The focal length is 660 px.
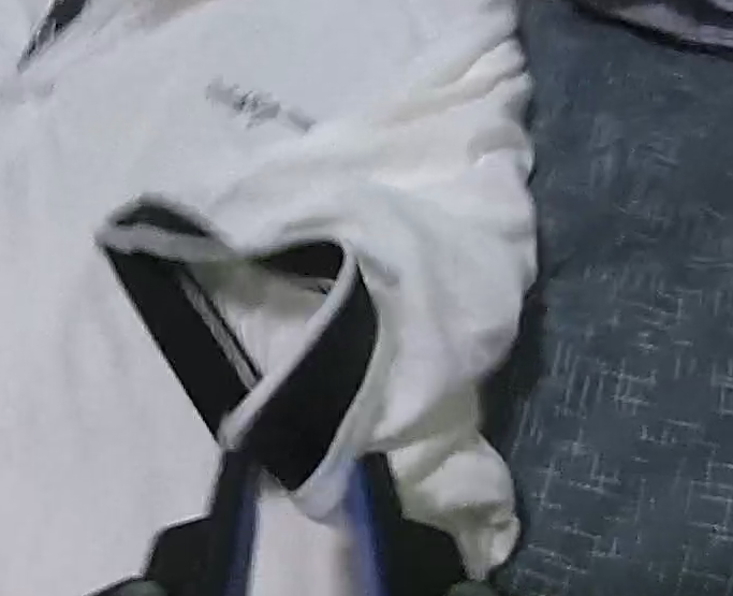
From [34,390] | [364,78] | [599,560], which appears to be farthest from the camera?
[364,78]

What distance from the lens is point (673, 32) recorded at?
25.7cm

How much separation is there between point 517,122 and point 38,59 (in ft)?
0.730

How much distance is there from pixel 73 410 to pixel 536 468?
14.0 centimetres

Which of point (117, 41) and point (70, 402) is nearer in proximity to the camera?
point (70, 402)

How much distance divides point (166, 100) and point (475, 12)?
0.439 ft

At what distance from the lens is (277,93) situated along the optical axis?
24.6 centimetres

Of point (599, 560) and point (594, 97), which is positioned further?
point (594, 97)

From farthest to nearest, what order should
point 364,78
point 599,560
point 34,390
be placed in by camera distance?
point 364,78, point 34,390, point 599,560

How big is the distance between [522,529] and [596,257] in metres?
0.091

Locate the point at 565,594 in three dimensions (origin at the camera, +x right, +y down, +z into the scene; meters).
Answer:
(0.055, 0.080, 0.161)

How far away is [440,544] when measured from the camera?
94 millimetres

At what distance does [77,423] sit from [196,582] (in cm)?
12.1

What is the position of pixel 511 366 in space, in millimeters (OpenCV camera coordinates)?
(44, 21, 196)

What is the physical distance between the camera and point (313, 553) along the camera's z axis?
0.524ft

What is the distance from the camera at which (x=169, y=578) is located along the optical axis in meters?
0.083

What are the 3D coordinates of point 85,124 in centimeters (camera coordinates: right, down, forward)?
(-11.6, -7.3, 25.0)

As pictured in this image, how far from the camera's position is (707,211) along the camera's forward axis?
0.213 m

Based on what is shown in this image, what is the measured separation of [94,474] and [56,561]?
0.094 feet

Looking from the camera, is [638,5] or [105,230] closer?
[105,230]

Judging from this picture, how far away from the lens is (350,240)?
188 millimetres

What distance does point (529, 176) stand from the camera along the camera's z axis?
0.221 metres

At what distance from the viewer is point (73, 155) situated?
242 mm
